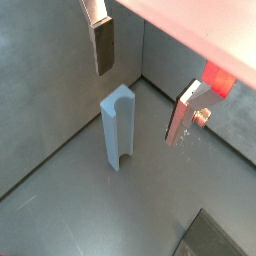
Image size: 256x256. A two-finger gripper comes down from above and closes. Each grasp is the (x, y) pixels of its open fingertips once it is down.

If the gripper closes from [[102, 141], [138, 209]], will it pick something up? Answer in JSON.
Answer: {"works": false, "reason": "finger_hits_object"}

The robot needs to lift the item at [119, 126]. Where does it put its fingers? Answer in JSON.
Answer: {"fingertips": [[87, 132], [147, 109]]}

